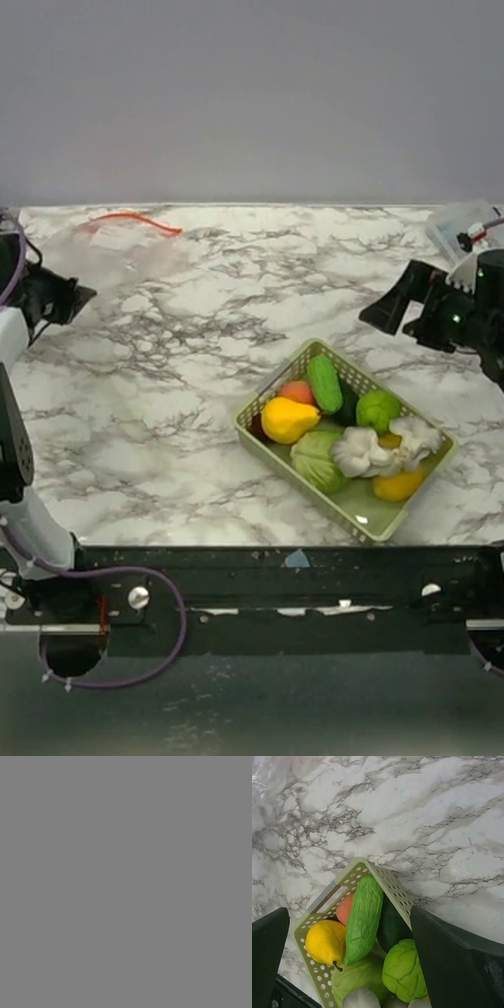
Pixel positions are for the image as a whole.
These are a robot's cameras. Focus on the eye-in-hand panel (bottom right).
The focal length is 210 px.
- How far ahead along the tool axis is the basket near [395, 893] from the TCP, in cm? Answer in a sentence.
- The axial distance from the jaws to the basket near [395, 893] is 9.3 cm.
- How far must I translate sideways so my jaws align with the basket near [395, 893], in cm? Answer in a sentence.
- To be in line with the basket near [395, 893], the fingertips should slide 6.0 cm to the right.
